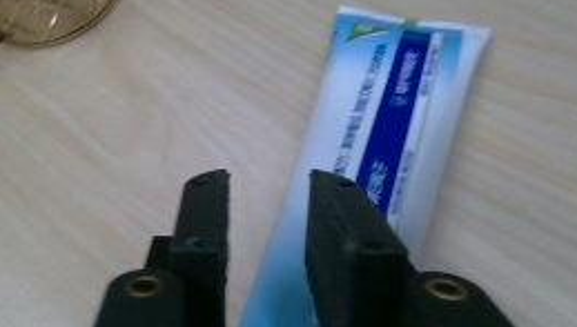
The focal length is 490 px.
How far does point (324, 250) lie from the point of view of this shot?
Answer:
0.089 m
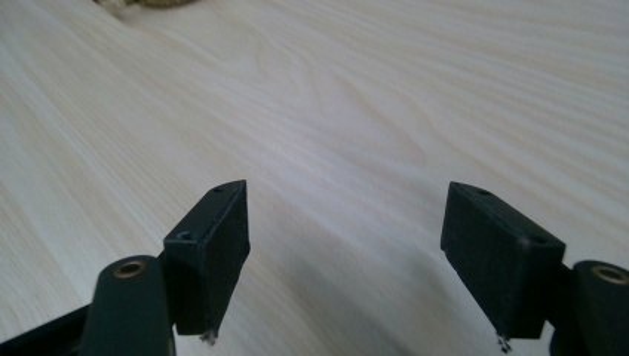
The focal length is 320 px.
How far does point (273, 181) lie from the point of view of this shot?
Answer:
0.142 m
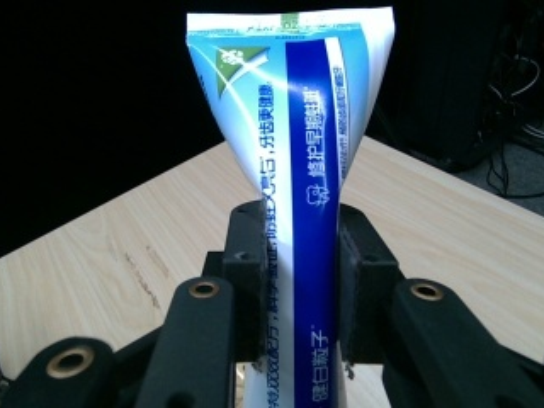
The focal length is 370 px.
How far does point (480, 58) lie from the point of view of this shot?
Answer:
1.124 m
